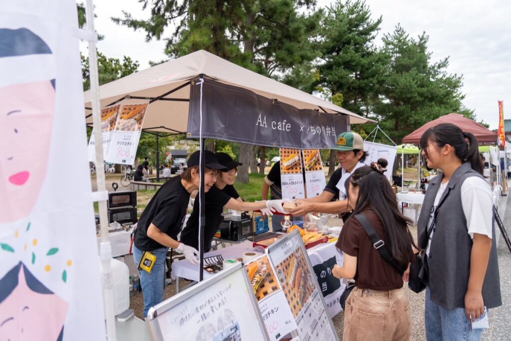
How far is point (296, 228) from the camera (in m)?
3.883
